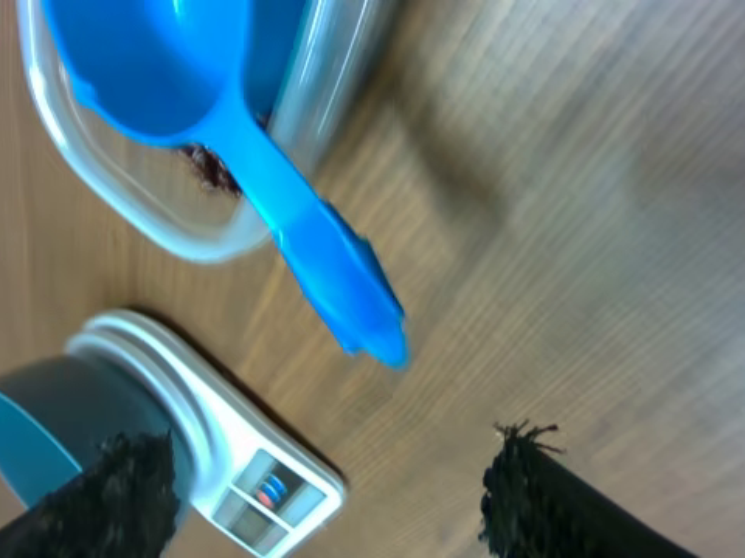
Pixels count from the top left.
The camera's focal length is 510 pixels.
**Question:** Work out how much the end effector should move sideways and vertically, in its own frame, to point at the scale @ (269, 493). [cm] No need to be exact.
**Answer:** Move the gripper 5 centimetres to the left and 20 centimetres down.

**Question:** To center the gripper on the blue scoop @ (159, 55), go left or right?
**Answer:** Left for the blue scoop @ (159, 55).

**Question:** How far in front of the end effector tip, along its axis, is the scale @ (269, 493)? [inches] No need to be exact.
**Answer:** Estimated 7 inches.

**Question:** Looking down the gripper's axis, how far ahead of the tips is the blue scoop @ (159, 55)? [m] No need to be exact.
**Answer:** Approx. 0.13 metres.

